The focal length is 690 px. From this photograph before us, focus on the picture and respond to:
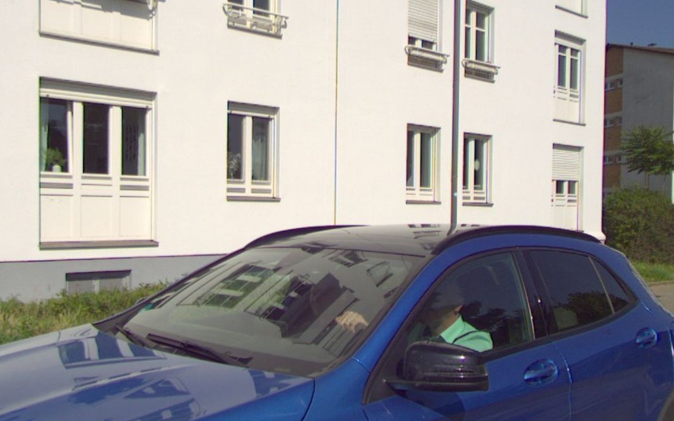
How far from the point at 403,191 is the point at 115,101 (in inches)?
249

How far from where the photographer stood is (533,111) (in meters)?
17.4

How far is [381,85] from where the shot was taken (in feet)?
44.7

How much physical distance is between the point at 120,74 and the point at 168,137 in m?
1.16

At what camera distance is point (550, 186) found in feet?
58.8

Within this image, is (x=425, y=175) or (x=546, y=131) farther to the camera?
(x=546, y=131)

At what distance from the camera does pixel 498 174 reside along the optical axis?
16.4 meters

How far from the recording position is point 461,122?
1538 cm

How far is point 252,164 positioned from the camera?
460 inches

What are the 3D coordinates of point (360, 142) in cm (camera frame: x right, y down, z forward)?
(43, -125, 1325)

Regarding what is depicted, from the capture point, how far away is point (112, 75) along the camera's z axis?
9718 mm

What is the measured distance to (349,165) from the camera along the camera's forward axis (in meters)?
13.1

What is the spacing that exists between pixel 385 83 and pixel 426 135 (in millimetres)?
2162

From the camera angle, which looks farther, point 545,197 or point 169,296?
point 545,197

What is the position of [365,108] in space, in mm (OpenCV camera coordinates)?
(517, -1873, 13334)

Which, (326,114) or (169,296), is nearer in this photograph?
(169,296)

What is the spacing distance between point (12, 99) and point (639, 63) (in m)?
53.8

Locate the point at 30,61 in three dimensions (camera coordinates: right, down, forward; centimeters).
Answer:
(-413, -194, 892)

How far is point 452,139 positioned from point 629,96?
45435 millimetres

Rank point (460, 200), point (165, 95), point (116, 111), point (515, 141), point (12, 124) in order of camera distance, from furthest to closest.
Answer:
point (515, 141) > point (460, 200) > point (116, 111) > point (165, 95) > point (12, 124)

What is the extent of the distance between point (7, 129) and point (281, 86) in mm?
4738

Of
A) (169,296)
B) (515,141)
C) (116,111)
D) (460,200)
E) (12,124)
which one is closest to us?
(169,296)

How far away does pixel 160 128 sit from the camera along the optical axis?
10.3m
